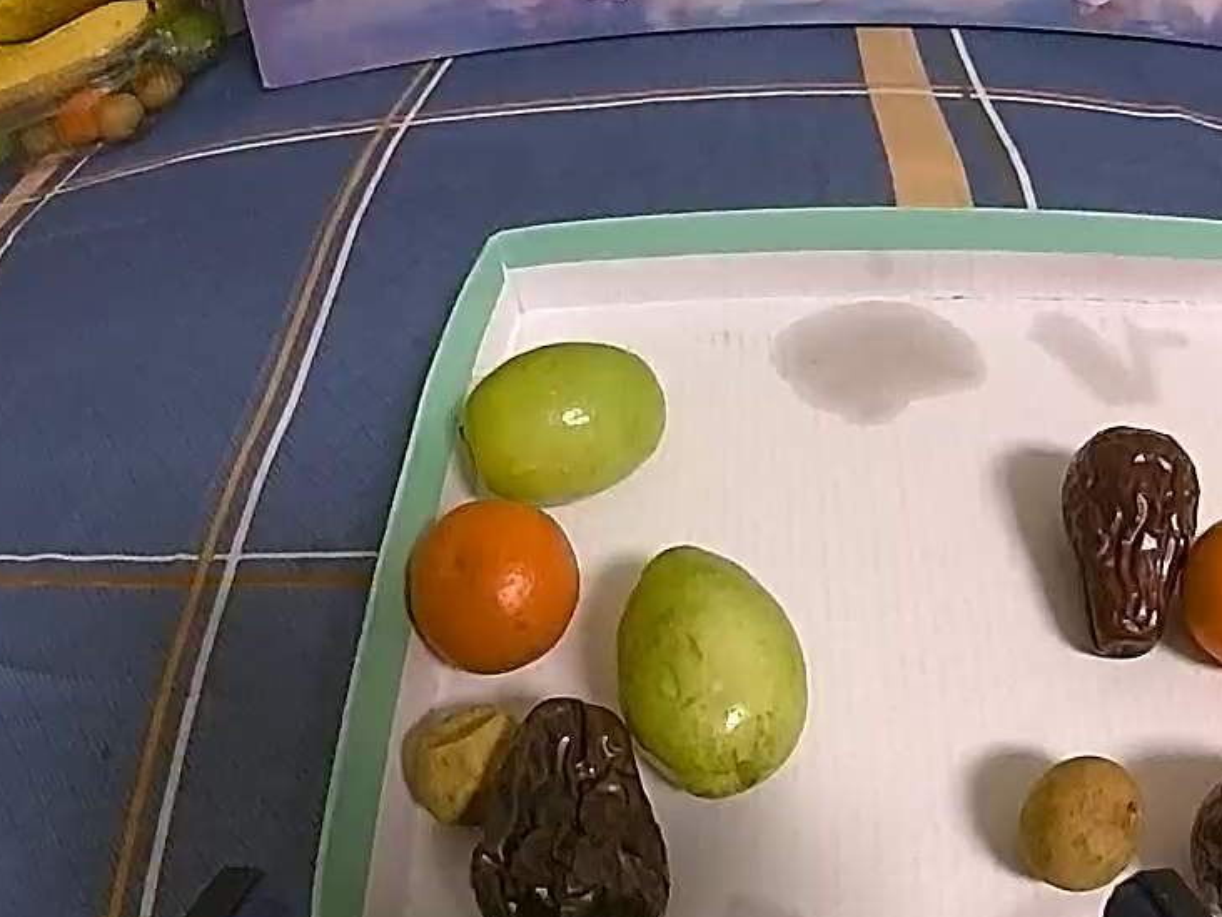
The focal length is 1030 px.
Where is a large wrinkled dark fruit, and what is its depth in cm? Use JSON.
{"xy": [571, 859], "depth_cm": 17.9}
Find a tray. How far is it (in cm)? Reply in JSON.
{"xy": [885, 383], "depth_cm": 27.9}
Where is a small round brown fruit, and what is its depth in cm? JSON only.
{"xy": [1080, 820], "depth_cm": 18.1}
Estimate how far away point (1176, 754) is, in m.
0.209
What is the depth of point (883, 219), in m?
0.283
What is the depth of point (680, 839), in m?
0.210
